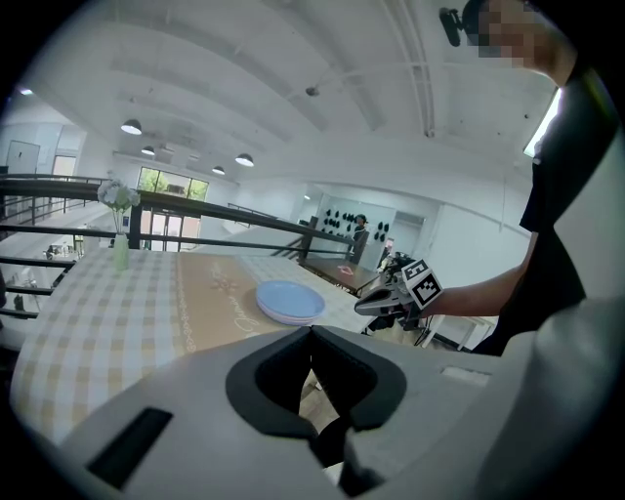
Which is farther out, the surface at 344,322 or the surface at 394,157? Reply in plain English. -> Farther: the surface at 394,157
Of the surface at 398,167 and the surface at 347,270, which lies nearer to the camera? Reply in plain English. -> The surface at 347,270, I think.
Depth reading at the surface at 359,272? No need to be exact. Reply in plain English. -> I'd say 1.6 m.
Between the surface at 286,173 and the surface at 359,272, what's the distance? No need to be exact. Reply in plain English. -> Close to 4.1 m.
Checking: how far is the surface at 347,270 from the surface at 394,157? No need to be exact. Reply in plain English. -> Somewhere around 2.9 m.
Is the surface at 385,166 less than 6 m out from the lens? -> Yes.
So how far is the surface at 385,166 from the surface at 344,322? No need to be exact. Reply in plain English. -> Roughly 3.6 m.
